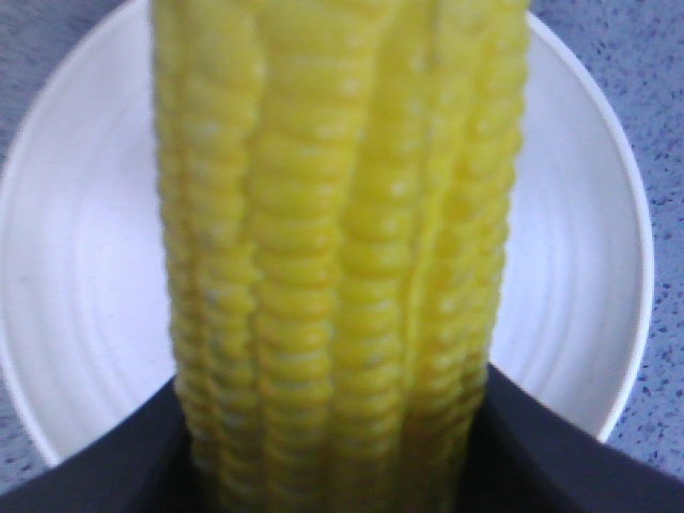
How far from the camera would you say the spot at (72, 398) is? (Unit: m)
0.17 metres.
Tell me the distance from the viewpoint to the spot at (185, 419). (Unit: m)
0.08 metres.
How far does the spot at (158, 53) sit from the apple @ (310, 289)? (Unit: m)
Not found.
